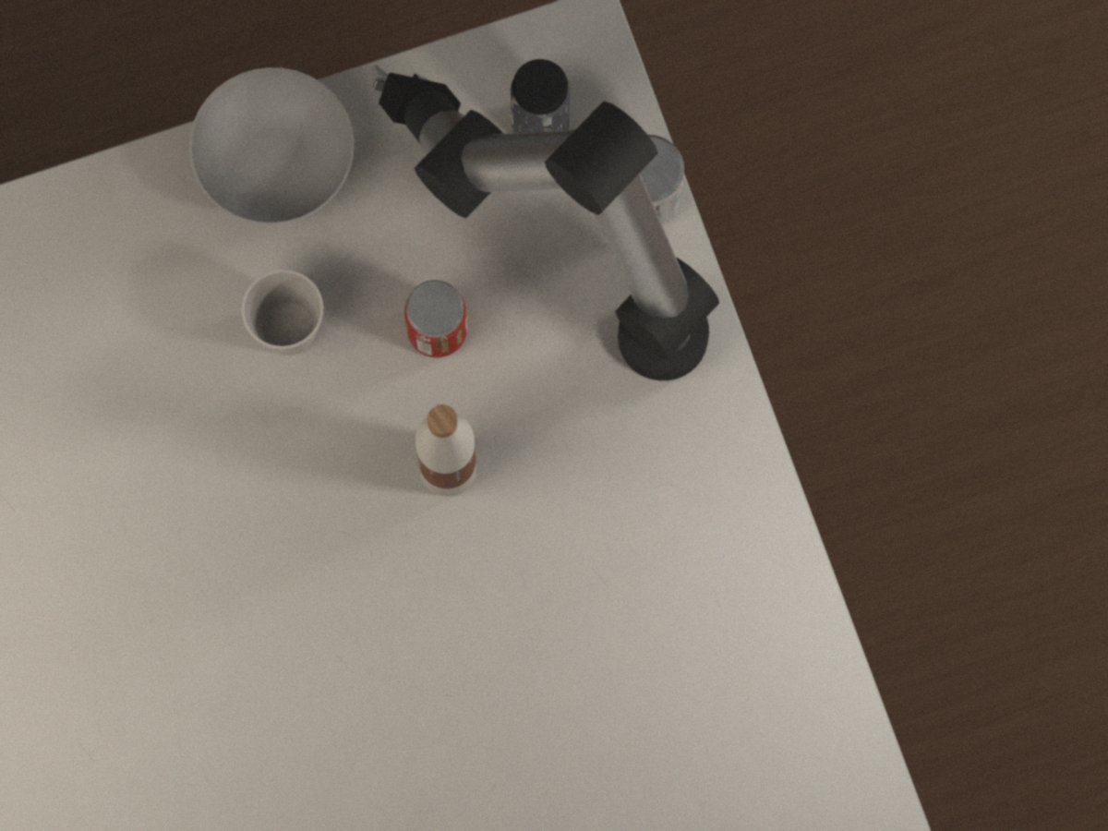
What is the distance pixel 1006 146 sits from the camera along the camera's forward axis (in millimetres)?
4464

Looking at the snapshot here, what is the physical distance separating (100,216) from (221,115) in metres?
0.17

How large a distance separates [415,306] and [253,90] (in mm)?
321

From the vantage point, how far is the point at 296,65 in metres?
4.49

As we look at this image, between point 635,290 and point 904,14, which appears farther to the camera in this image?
point 904,14

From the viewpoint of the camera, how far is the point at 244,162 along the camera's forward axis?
361.8 cm

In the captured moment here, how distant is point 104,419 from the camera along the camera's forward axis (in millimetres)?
3557

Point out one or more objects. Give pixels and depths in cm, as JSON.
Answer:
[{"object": "bowl", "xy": [271, 146], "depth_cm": 362.3}, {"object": "jar", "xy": [539, 98], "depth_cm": 349.7}]

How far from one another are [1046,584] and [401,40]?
112.1cm

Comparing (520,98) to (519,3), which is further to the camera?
(519,3)

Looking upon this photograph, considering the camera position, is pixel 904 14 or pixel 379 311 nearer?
pixel 379 311

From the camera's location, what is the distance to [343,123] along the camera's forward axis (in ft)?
11.79

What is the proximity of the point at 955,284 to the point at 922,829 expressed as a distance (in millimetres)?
1140

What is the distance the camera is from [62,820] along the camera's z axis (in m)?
3.46

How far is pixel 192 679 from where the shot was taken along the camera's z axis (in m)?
3.49

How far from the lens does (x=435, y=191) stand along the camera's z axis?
3348 millimetres

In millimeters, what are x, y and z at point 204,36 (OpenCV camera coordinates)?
(-469, -508, 4494)

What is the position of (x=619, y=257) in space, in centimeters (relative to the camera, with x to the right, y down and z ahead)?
(6.4, -15.7, 331.5)
